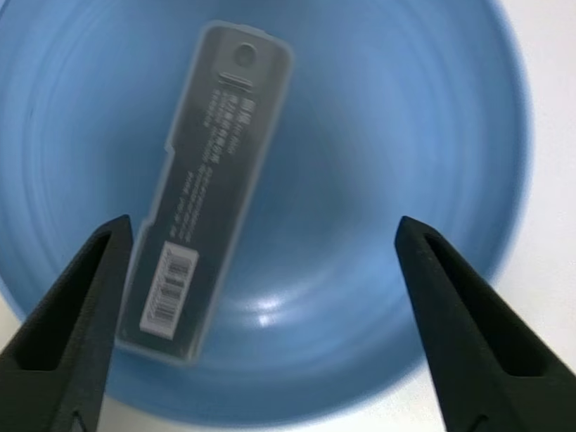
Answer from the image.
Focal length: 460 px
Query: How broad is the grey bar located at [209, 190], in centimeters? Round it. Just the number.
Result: 3
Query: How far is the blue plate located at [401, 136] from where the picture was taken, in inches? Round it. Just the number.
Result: 7
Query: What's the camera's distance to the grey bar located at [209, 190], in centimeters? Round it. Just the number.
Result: 17
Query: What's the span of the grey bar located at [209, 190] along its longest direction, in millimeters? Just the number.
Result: 127
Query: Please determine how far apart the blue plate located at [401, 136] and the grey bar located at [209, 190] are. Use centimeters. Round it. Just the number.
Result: 8
